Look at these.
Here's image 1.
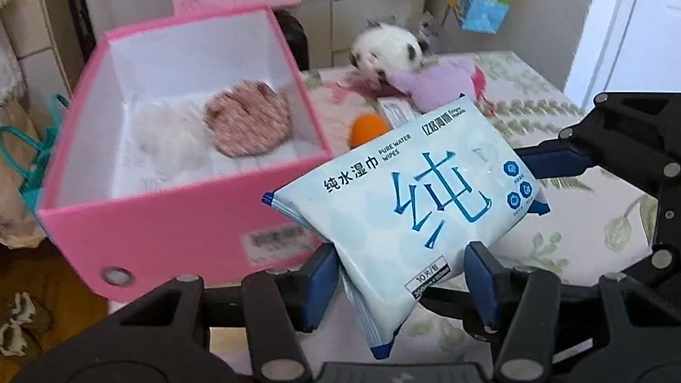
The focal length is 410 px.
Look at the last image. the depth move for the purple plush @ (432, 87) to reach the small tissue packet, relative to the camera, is closer
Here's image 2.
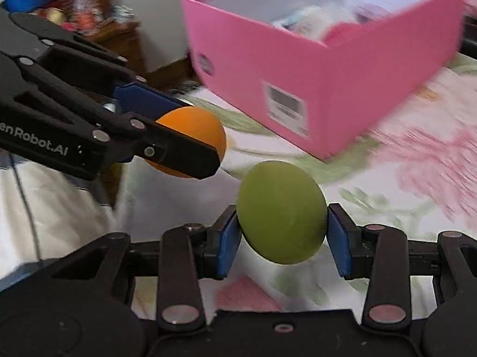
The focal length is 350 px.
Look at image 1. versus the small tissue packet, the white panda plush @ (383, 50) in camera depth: farther
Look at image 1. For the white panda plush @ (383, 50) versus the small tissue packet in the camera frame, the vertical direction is up.
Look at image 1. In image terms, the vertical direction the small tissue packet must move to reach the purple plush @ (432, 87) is up.
